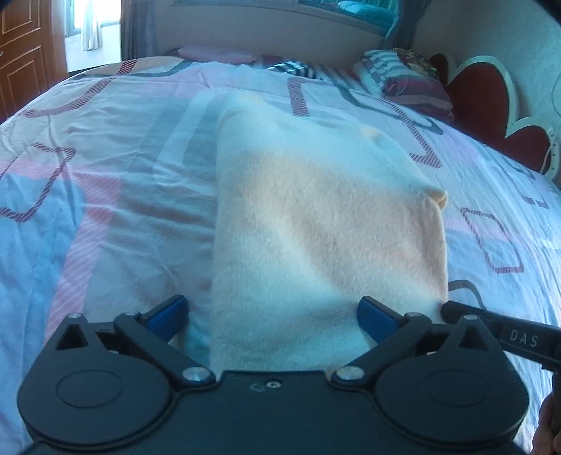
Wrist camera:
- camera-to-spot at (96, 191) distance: 17.8 cm
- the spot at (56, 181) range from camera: 17.3 cm
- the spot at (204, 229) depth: 17.9 cm
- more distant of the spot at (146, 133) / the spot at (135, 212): The spot at (146, 133)
